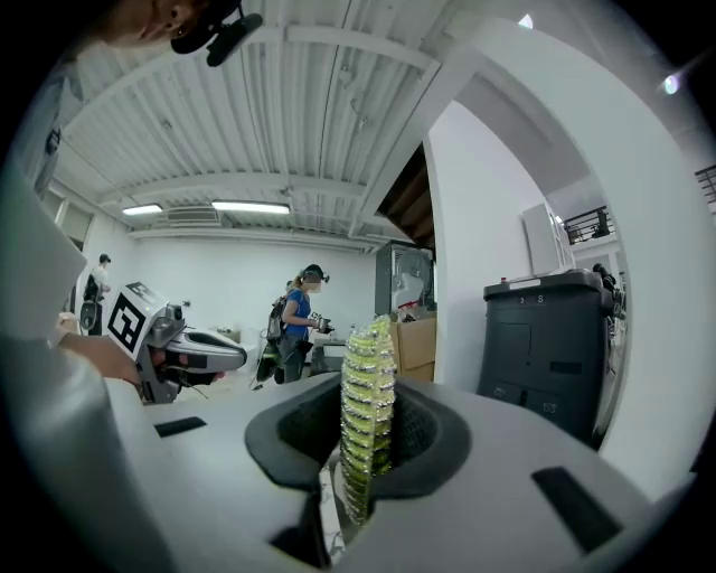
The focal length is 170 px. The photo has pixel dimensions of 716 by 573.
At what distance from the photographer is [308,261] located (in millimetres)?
3645

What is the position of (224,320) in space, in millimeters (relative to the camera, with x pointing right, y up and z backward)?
(-2835, -653, -2957)

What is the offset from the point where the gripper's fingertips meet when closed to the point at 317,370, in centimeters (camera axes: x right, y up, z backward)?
(-23.4, -40.2, -77.2)

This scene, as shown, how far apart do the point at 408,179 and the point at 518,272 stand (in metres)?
1.666

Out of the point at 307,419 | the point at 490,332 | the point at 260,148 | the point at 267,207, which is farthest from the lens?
the point at 267,207

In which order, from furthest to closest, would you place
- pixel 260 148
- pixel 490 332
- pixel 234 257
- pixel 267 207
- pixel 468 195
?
pixel 234 257 > pixel 267 207 > pixel 260 148 > pixel 468 195 > pixel 490 332

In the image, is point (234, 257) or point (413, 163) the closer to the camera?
point (413, 163)

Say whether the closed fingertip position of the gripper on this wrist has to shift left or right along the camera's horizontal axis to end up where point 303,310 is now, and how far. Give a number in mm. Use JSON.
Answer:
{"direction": "left", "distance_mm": 563}

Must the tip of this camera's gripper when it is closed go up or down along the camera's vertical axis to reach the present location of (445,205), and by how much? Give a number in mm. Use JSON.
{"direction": "up", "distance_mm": 625}

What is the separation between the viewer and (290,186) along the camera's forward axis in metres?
1.934

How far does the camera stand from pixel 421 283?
6.421ft

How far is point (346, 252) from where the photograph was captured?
12.851 feet

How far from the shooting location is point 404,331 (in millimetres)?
939

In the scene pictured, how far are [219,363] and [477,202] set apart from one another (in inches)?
66.89

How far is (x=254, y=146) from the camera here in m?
1.509

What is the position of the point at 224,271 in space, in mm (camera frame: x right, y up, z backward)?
(-2956, 389, -3105)

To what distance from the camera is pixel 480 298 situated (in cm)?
98.8

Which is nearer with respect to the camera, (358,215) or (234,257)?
(358,215)

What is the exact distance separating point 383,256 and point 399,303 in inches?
26.46

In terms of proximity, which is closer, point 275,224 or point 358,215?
point 358,215

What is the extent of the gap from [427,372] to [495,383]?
0.414m

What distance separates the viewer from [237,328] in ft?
9.917

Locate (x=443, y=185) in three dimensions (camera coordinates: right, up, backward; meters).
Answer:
(0.603, 0.757, -1.051)

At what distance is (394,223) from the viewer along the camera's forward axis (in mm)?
2695

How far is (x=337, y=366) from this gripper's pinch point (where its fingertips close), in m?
0.985

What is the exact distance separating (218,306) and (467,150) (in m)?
4.752

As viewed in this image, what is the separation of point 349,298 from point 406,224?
6.318 ft
